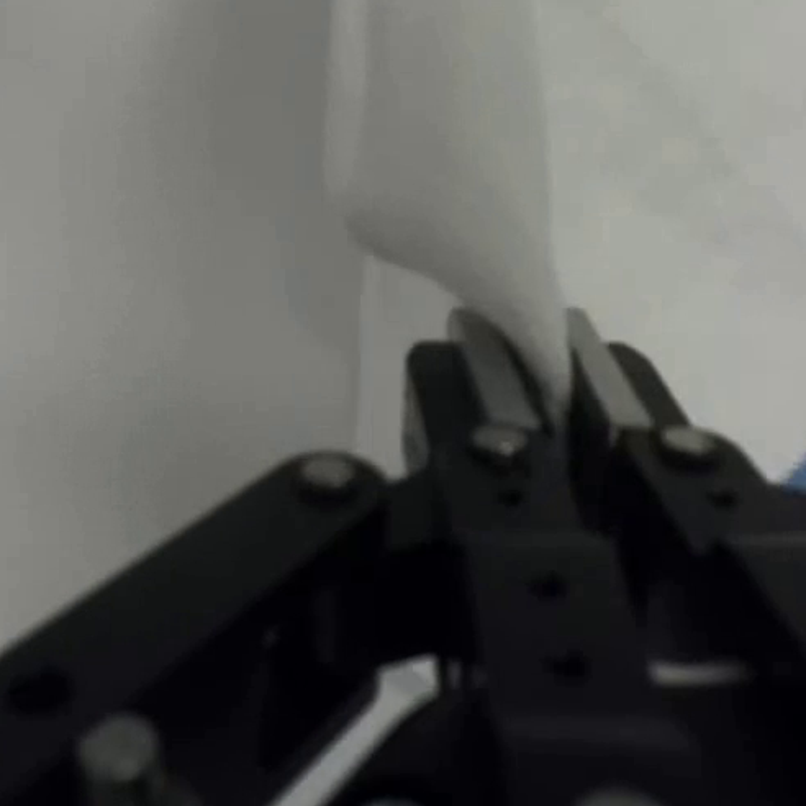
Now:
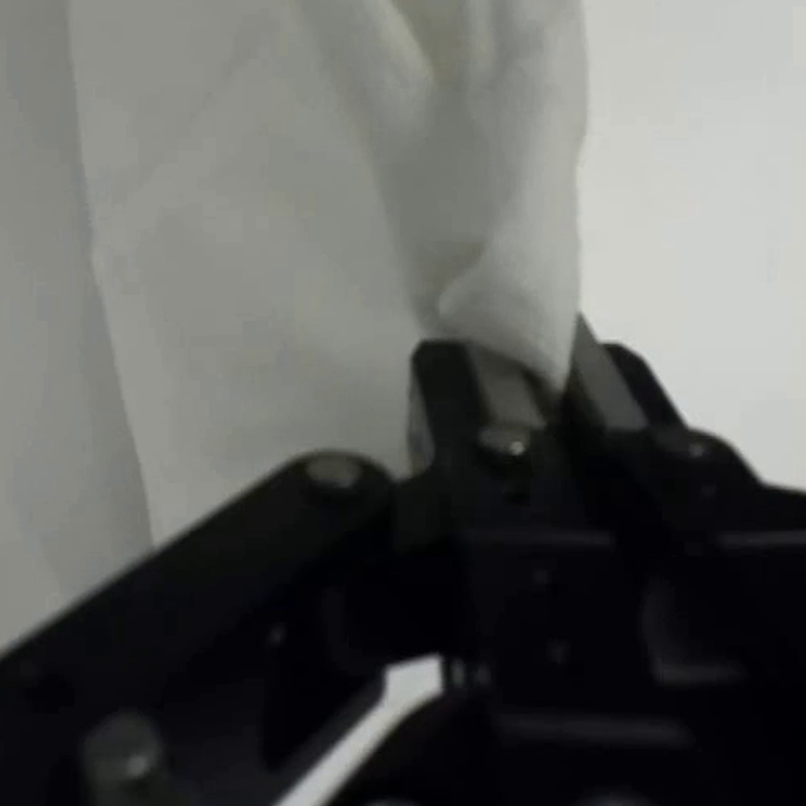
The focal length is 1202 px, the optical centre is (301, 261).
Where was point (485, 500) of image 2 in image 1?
on the gripper
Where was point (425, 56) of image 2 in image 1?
moved
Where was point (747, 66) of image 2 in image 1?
out of view
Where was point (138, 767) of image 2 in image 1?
on the gripper
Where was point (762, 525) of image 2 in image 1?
on the gripper
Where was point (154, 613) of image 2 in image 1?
on the gripper
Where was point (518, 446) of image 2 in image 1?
on the gripper
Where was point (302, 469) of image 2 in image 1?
on the gripper
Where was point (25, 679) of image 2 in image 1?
on the gripper
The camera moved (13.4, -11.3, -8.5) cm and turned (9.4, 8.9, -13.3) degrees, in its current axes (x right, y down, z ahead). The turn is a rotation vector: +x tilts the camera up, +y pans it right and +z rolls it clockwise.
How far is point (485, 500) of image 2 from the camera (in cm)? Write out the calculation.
In image 1: it moves with the camera, so can't triangulate
Depth ~ 11.9 cm
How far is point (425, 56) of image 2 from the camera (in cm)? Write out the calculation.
In image 1: it moved, so can't triangulate
Depth ~ 16.2 cm
